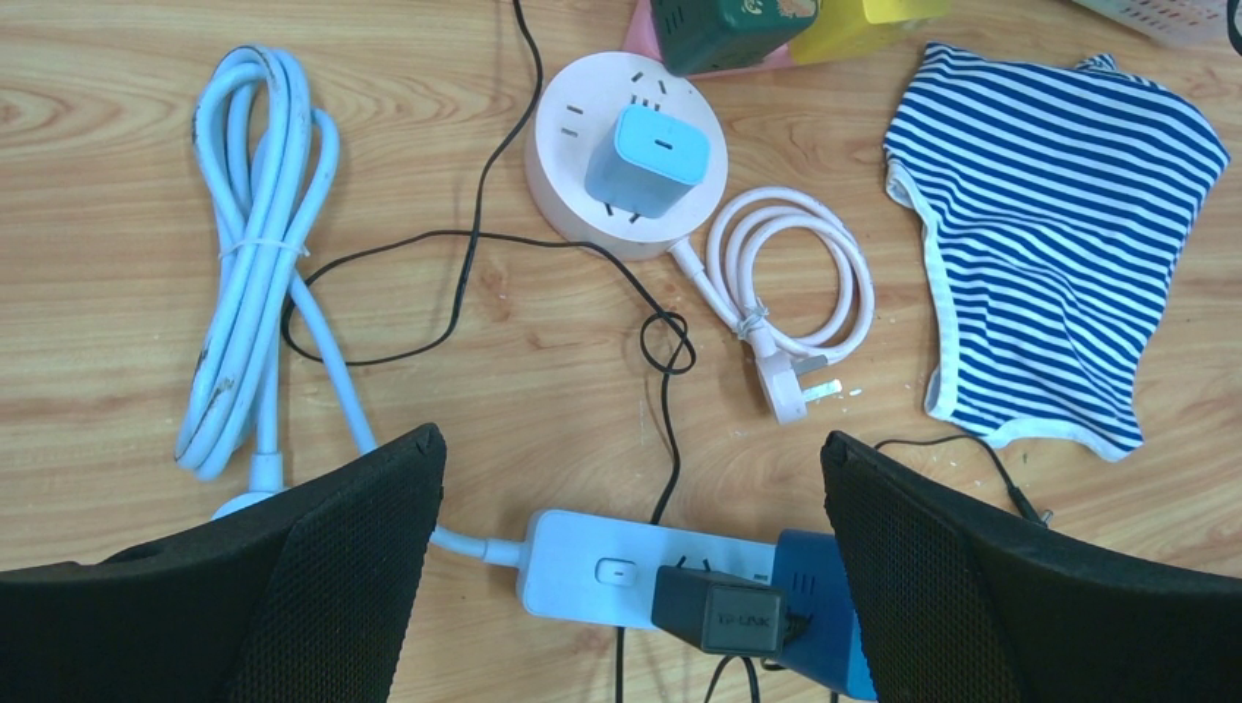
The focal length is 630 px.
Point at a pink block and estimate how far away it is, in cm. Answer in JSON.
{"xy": [640, 37], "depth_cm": 32.5}
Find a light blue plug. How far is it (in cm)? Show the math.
Pixel: (649, 160)
Edge pixels: (600, 143), (698, 185)
Size in the image = √((698 - 600)² + (185 - 143)²) = 107 px
Actual size ≈ 4.5 cm
Distance from the camera = focal length · actual size / size in the image = 630 · 4.5 / 107 = 26.5 cm
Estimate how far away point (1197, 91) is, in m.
0.533
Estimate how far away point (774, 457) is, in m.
0.338
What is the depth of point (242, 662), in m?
0.073
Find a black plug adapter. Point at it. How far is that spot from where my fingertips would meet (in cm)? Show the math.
Where the fingertips would meet: at (629, 437), depth ≈ 14.9 cm
Black plug adapter: at (718, 611), depth ≈ 23.2 cm
Ahead = object depth - fingertip depth = 23.2 - 14.9 = 8.3 cm
Right of the fingertips ≈ 3.2 cm
Down from the fingertips ≈ 7.5 cm
Distance = √(ahead² + right² + down²) = √(8.3² + 3.2² + 7.5²) = 11.6 cm
